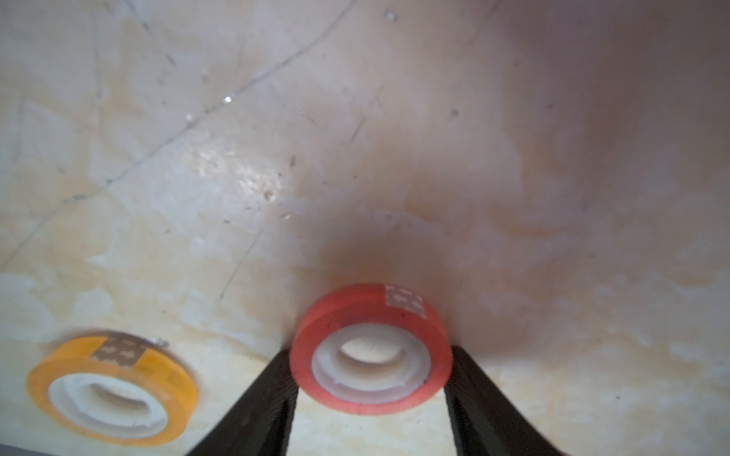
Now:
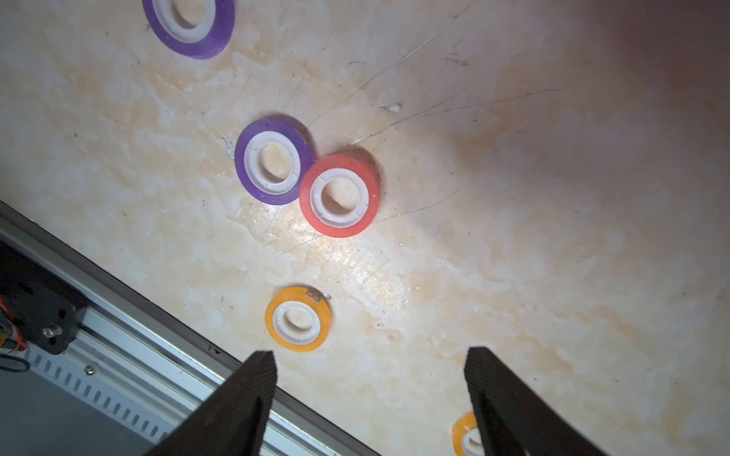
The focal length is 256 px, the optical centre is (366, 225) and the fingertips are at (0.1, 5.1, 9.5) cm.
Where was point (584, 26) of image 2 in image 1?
out of view
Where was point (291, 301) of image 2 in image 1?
[73, 373]
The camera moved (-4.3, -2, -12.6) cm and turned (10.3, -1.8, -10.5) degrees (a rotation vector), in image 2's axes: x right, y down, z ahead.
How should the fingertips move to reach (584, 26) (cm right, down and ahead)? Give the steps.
In image 1: out of view, so can't triangulate
Depth ≈ 15.1 cm
Right of the camera ≈ 12.9 cm
Down from the camera ≈ -11.0 cm
Offset = (right, down, depth) - fingertips = (12.9, -11.0, 15.1) - (0.1, 5.1, 9.5) = (12.8, -16.1, 5.6) cm
If I closed now, would that point be between the fingertips? no
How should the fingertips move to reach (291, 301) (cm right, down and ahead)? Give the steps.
In image 1: (73, 373)
Lens distortion: small
With the camera's turn undone = (73, 373) rotated by (-10.3, 1.8, 10.5) degrees = (33, 371)
Parallax in x = 33 - 291 = -258 px
Pixels from centre = 33 - 366 = -333 px
Depth = (focal length × move right - pixels from centre × move ahead) / parallax = (256 × (-4.3) - (-333) × (-12.6)) / (-258) = (-1100.8 - 4195.8) / (-258) = -5296.6 / (-258) = 20.5 cm
Right of the camera ≈ -6.0 cm
Down from the camera ≈ 5.7 cm
Offset = (right, down, depth) - fingertips = (-6.0, 5.7, 20.5) - (0.1, 5.1, 9.5) = (-6.1, 0.6, 11.0) cm
If I closed now, would that point be between the fingertips? no
